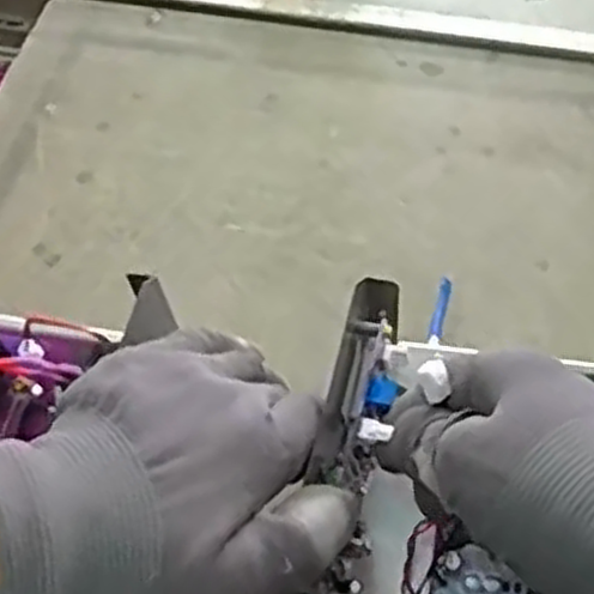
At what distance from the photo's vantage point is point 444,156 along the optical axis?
655 millimetres

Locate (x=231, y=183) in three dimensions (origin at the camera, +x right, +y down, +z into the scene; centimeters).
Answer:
(-4.6, -8.2, 66.6)

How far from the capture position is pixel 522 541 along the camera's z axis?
27.5cm

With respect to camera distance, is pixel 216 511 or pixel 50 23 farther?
pixel 50 23

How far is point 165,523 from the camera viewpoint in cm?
29.7

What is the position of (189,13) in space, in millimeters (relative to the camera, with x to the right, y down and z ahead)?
(-87, -232, 752)

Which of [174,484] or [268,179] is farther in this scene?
[268,179]

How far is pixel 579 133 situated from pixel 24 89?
42.5 cm

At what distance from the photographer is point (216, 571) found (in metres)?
0.30

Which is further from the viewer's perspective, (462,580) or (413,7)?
(413,7)

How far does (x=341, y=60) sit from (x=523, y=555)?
514mm

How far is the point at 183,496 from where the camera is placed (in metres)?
0.30

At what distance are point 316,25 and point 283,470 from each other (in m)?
0.50

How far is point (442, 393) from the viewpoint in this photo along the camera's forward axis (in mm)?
342

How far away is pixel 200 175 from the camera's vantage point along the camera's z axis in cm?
67.3

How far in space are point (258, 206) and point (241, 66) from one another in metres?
0.14

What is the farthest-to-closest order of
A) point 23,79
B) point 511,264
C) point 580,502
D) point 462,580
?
point 23,79 → point 511,264 → point 462,580 → point 580,502

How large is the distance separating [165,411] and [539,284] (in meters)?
0.34

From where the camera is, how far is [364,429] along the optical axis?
356 mm

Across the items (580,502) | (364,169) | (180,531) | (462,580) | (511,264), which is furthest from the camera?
(364,169)

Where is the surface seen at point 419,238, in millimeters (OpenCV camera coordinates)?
(84, -40, 618)

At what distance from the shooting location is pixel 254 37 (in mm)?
736

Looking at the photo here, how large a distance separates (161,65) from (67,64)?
0.07m
